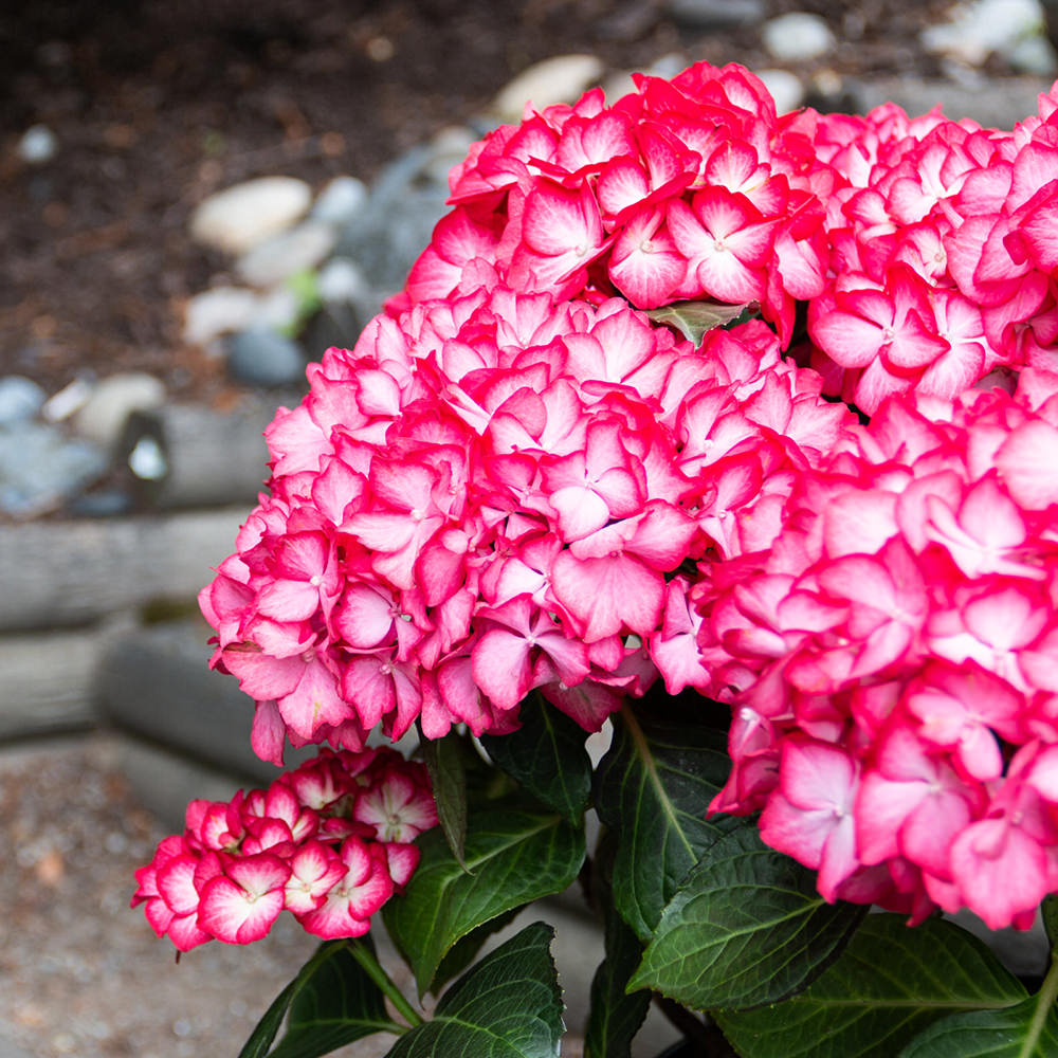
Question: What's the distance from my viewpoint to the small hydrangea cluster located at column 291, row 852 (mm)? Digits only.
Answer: 546

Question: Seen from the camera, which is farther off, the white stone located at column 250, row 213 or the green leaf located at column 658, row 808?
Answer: white stone

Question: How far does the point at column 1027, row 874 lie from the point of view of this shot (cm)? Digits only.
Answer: 45.0

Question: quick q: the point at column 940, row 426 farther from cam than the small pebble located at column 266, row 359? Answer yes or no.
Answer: no

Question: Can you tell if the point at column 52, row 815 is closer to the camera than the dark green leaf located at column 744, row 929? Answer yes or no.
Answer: no

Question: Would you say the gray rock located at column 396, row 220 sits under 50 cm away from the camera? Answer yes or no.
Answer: no

